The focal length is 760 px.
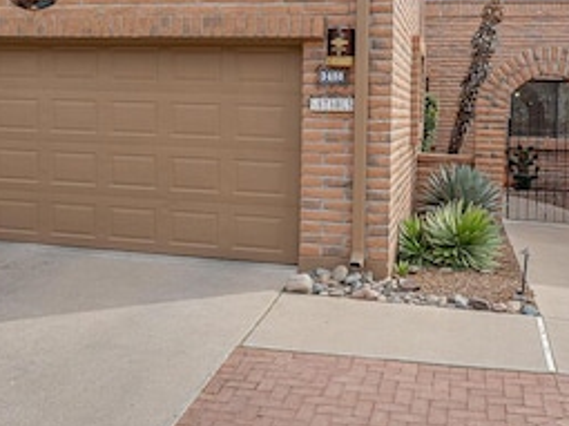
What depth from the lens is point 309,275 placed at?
641 cm

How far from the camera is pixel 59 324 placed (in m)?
5.29

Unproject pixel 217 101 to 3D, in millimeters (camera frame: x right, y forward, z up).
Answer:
(-599, 6674, 1001)

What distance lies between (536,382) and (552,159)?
36.1ft

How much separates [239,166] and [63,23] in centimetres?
204

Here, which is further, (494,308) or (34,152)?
(34,152)

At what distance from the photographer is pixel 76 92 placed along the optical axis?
695 cm

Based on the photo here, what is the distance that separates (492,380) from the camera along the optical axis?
14.8 feet

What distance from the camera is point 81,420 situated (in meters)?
3.93

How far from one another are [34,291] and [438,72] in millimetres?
11661

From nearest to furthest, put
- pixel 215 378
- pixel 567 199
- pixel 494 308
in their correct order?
pixel 215 378, pixel 494 308, pixel 567 199

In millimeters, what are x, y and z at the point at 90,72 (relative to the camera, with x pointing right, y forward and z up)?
(-1806, 6898, 1311)

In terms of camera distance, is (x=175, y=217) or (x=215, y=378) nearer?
(x=215, y=378)

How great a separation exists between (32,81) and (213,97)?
1798mm

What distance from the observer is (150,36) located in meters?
6.51

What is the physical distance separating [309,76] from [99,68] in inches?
79.3

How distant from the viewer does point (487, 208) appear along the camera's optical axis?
870cm

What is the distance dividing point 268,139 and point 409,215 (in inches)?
100

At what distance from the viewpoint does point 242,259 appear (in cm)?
683

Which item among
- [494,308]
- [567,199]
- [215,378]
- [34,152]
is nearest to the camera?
[215,378]

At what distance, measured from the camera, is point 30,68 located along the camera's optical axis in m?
7.00

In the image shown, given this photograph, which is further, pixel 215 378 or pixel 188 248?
pixel 188 248

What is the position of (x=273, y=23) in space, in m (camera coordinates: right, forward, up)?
(-0.10, 6.22, 1.59)
